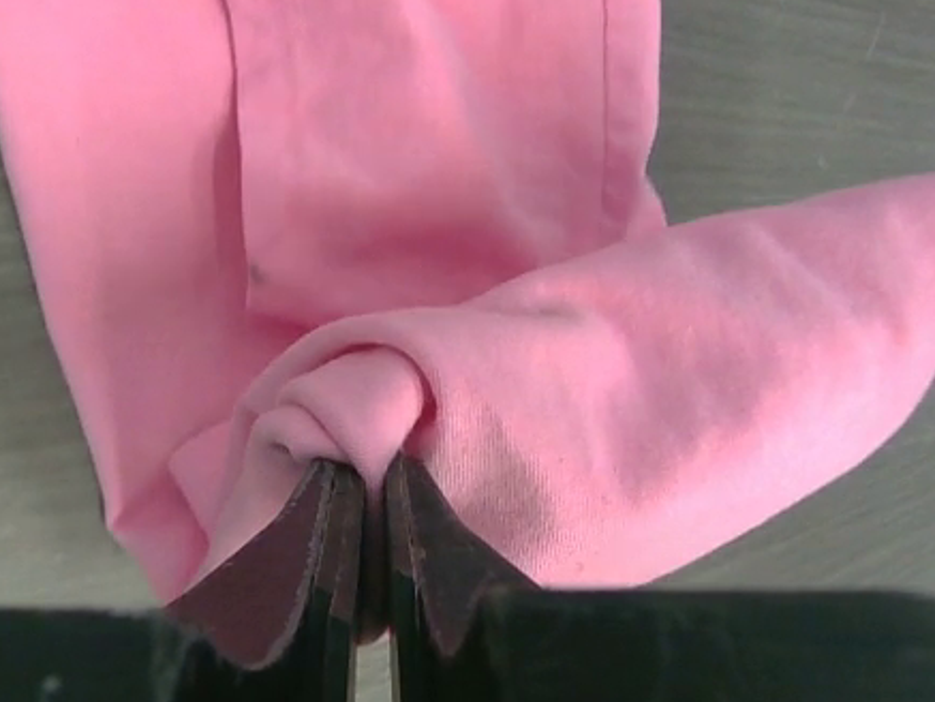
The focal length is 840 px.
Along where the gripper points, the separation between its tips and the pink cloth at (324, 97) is 13.6 cm.
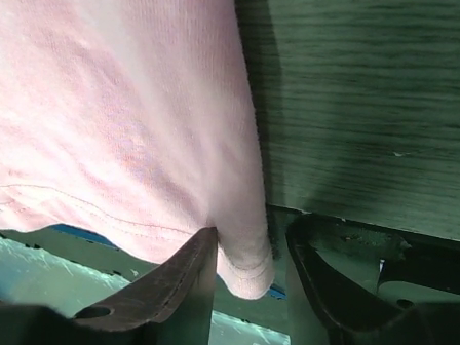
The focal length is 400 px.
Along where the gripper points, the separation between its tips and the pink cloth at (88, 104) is 1.7 cm.
